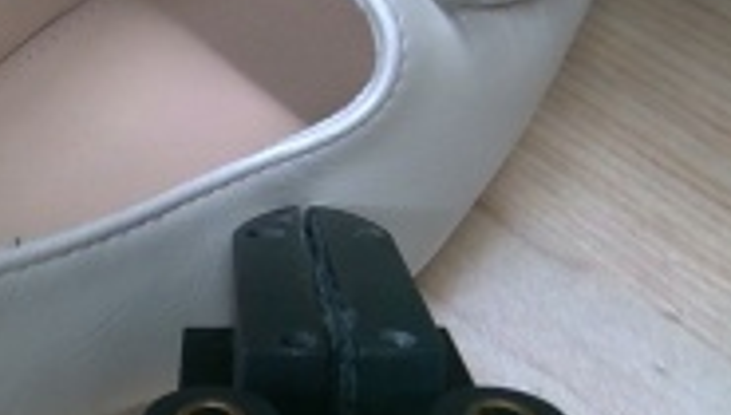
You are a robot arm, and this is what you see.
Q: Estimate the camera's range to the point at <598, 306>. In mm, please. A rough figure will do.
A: 128 mm
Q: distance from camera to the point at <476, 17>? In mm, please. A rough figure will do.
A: 94 mm
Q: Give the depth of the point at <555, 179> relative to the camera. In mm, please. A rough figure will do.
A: 136 mm
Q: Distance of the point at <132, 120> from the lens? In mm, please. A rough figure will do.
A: 136 mm
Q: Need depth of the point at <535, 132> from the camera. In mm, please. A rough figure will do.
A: 139 mm
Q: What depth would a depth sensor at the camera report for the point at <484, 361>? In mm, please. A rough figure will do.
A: 126 mm
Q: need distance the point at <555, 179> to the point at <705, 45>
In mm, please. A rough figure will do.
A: 32 mm
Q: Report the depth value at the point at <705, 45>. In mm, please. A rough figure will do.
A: 142 mm
